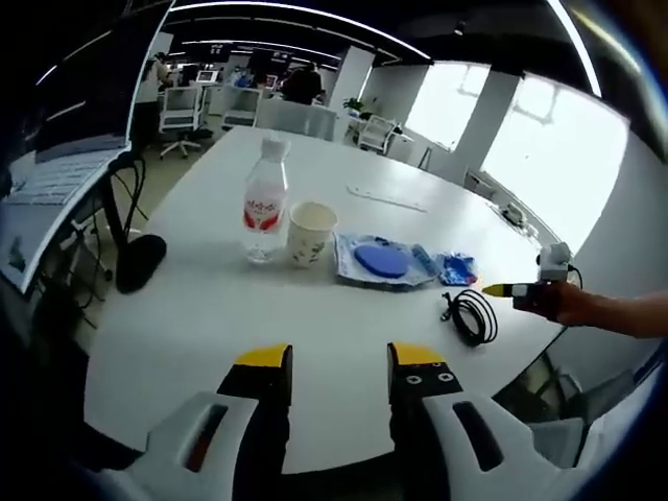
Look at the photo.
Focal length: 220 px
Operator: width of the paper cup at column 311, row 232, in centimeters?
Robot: 6 cm wide.
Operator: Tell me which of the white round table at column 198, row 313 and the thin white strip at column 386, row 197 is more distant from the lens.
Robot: The thin white strip sits farther back.
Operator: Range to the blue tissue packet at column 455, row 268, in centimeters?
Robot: 46 cm or so.
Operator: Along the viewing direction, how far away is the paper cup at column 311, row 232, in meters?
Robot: It's about 0.28 m away.
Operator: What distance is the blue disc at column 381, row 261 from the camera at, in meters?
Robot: 0.38 m, roughly.
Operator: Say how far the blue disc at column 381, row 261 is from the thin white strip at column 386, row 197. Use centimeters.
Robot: roughly 34 cm
